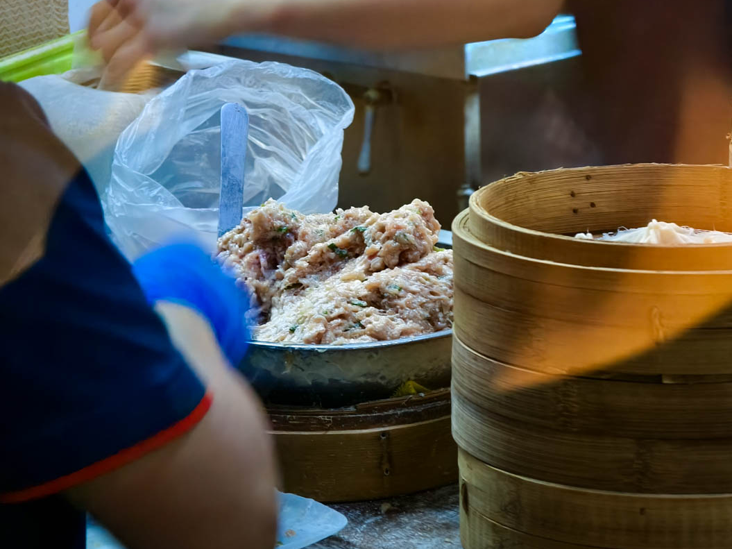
Input: gripper aperture needed for the metal spatula? Reply in plain English.
Output: My estimate is 0.1 feet.
Input: Which of the bamboo steamer basket at column 366, row 448 and the metal spatula is at the front, depth-wise? Reply in plain English.
Output: The bamboo steamer basket is nearer.
